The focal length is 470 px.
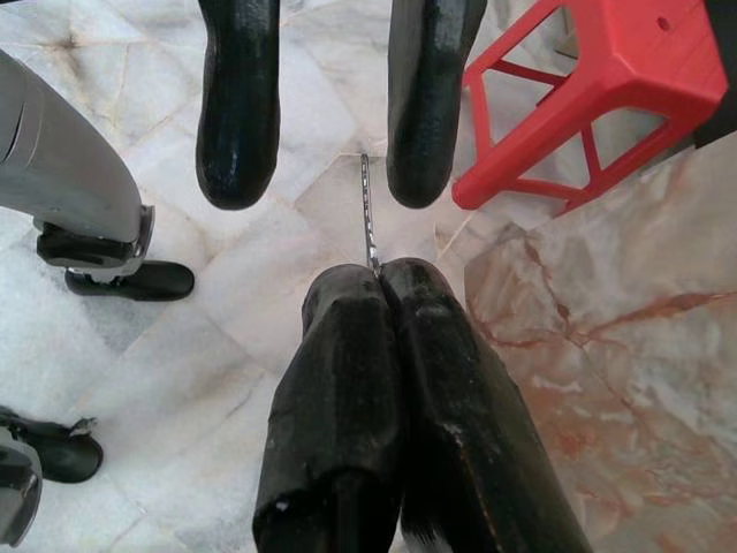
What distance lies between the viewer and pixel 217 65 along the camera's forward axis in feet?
0.308

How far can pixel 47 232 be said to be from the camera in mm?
390

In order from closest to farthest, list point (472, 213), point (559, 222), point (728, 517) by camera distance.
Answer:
point (728, 517), point (559, 222), point (472, 213)

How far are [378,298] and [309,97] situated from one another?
37.72 inches

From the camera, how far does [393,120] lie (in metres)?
0.106

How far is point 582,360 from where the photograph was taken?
1.709 ft

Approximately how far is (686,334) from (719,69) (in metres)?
0.559

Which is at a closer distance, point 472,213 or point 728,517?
point 728,517

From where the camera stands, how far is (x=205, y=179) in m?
0.099

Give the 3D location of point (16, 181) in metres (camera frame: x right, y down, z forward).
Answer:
(-0.217, -0.053, 0.290)

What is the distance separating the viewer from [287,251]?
32.48 inches

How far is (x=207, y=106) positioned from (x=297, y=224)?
0.761 m

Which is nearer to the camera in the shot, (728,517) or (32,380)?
(728,517)

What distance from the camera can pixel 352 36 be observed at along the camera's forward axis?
1052 millimetres

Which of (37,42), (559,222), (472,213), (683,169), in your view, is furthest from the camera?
(472,213)

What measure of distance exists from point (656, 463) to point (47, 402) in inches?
28.18

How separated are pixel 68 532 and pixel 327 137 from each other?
0.756m

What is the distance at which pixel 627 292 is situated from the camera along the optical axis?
475mm

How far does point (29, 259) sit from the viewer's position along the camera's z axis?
0.659m

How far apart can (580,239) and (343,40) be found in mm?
750

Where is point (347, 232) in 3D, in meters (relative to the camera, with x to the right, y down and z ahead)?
(-0.035, -0.067, 0.880)

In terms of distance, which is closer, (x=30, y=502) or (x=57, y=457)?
(x=30, y=502)

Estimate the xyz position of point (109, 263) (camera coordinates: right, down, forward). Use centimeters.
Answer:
(-23.8, -0.4, 43.3)
